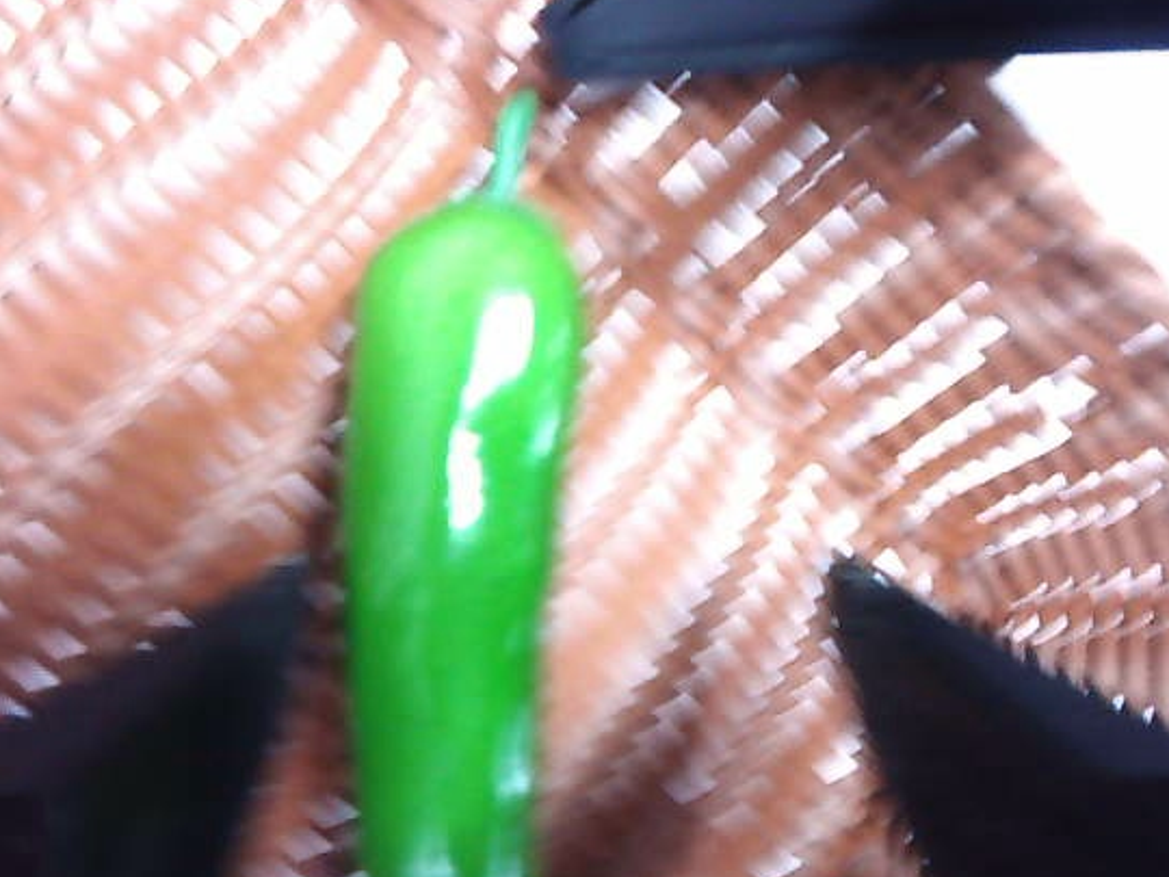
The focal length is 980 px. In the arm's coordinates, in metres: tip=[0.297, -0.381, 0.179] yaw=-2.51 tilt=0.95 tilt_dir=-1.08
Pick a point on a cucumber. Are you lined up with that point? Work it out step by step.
Cucumber: at (455, 559)
Where the gripper would land if it went straight down: (568, 586)
Offset right in the image ~ -0.016 m
Offset up in the image ~ -0.002 m
Image right, in the arm's axes = (cos(yaw), sin(yaw)) = (cos(-2.51), sin(-2.51)) = (-0.807, -0.590)
Image up, in the arm's axes = (-sin(yaw), cos(yaw)) = (0.590, -0.807)
Move = offset right * image right + offset up * image up = -0.016 * (-0.807, -0.590) + (-0.002) * (0.590, -0.807) = (0.012, 0.011) m
New position = tip + move = (0.297, -0.381) + (0.012, 0.011) = (0.309, -0.370) m
Length of the move = sqrt(0.012**2 + 0.011**2) = 0.016 m
Lined up (within 0.02 m)? 0.016 < 0.02, so yes
